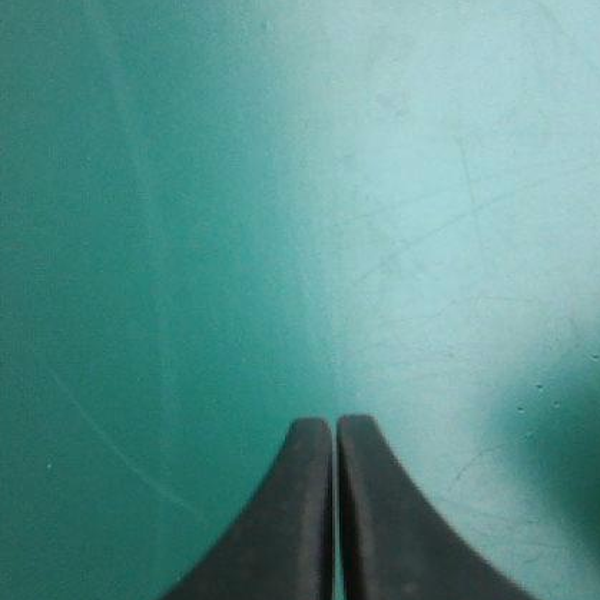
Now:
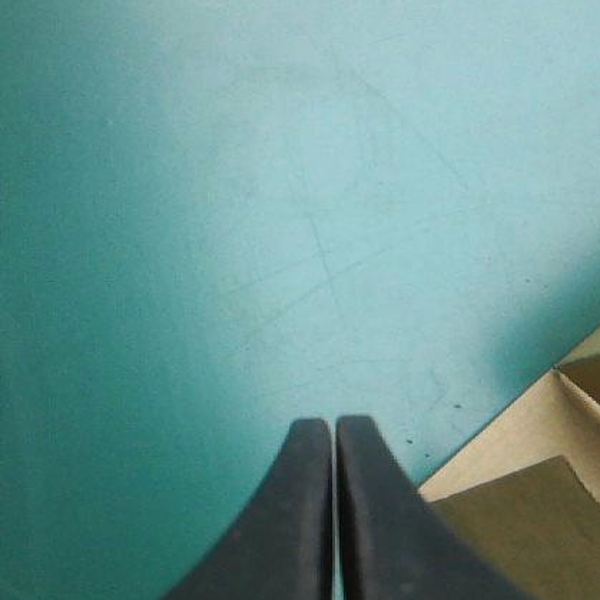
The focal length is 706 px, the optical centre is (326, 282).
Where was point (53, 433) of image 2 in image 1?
[192, 330]
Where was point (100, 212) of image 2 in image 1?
[251, 120]
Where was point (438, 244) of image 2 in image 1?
[595, 183]
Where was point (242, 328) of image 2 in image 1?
[380, 251]
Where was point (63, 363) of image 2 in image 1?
[205, 265]
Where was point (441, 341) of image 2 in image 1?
[586, 286]
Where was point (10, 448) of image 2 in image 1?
[152, 340]
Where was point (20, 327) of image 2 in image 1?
[168, 226]
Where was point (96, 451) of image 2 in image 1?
[230, 353]
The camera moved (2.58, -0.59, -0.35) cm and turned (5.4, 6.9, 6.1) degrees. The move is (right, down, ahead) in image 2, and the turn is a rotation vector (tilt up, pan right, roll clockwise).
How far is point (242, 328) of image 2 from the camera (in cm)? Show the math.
In image 1: (380, 251)
Lens distortion: small
With the camera's turn undone = (380, 251) rotated by (-5.4, -6.9, -6.1) degrees = (295, 317)
Disparity in x = 295 - 242 = 53 px
Pixels from centre = 295 - 326 = -31 px
Depth = (focal length · move right - pixels from centre · move ahead) / disparity = (706 · 2.58 - (-31) · (-0.35)) / 53 = (1821.48 - 10.85) / 53 = 1810.63 / 53 = 34.2 cm
